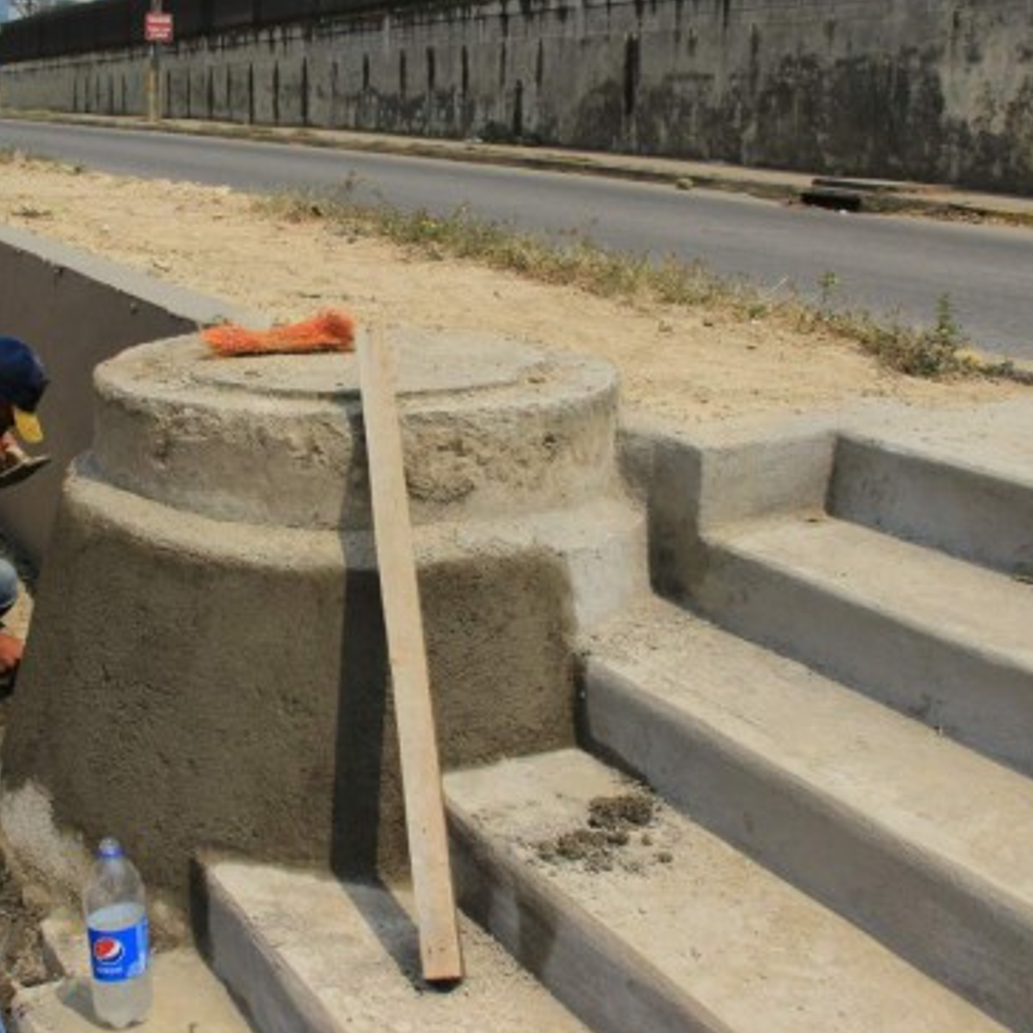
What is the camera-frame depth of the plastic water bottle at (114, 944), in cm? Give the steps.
Edges: (111, 837), (125, 1029)
Actual span across the line of sight ≈ 38.6 cm
Apparent span = √((125 − 111)² + (1029 − 837)²) = 193 px
Focal length ≈ 1420 px
Distance from the camera = focal length × actual span / apparent span = 1420 × 38.6 / 193 = 284.0 cm
